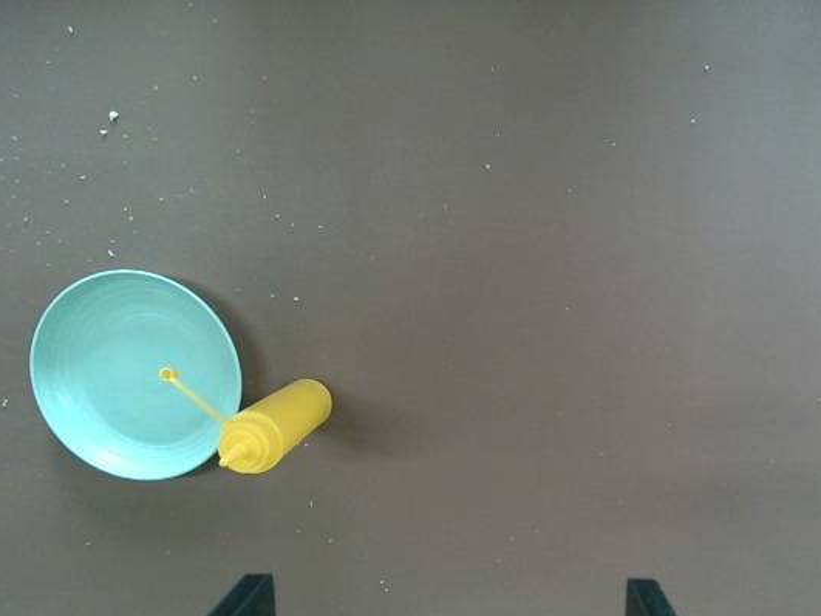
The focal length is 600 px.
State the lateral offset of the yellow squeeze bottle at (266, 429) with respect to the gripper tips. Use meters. Just about 0.154 m to the left.
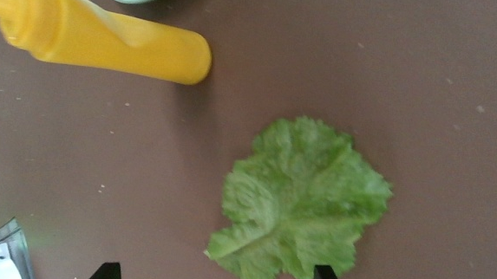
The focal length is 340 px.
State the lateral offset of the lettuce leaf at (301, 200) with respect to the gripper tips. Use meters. Just about 0.056 m to the right.
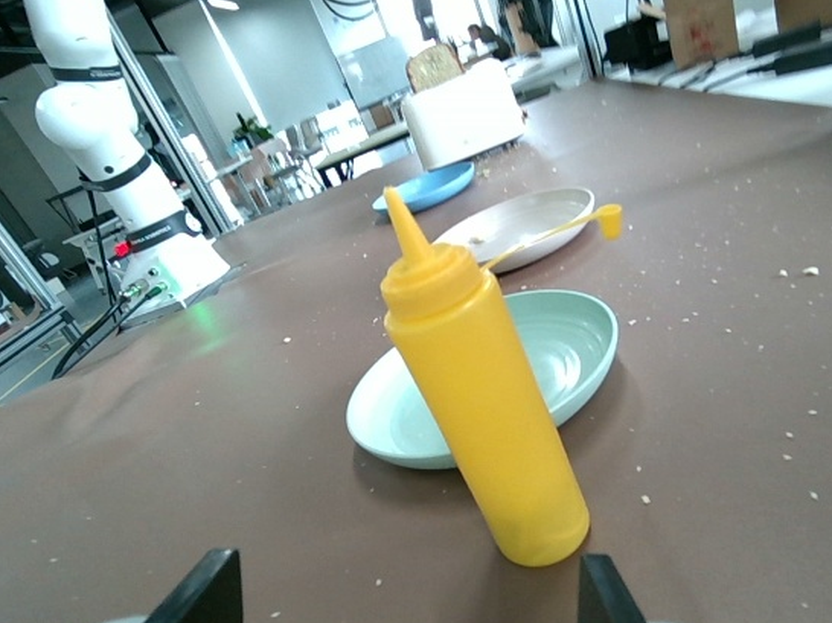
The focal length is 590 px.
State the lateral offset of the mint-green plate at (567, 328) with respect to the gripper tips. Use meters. Just about 0.097 m to the right.
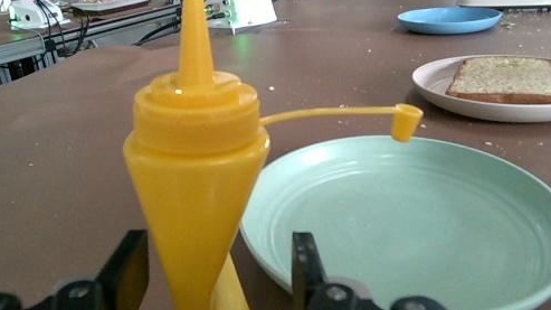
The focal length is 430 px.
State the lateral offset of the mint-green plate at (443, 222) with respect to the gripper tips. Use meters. Just about 0.139 m to the right.
